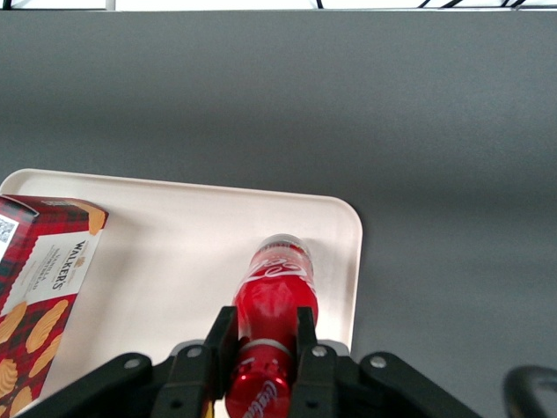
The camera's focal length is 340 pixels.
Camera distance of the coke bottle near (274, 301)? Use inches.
6.3 inches.

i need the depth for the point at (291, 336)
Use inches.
5.6 inches.

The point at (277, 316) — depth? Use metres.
0.150 metres.

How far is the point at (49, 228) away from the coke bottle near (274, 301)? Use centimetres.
22.0 centimetres.

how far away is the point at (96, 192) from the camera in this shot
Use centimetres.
35.6 centimetres.

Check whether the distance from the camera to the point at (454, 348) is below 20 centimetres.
No.

